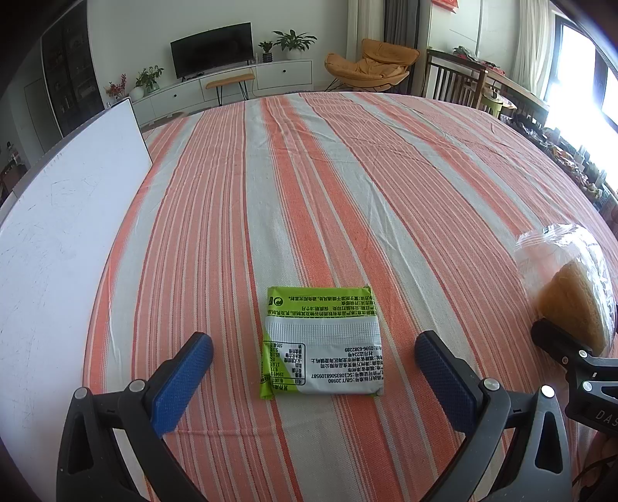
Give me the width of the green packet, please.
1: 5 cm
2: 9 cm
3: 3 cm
1
